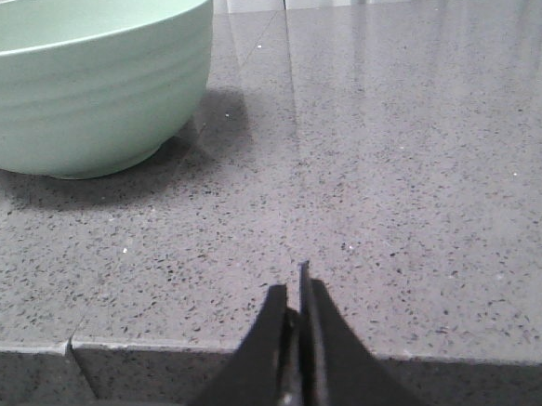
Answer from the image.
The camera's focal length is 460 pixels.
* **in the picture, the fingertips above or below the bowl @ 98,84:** below
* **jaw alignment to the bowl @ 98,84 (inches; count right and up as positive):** -3.9, 1.6
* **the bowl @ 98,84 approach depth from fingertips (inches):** 5.3
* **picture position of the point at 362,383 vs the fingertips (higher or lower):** lower
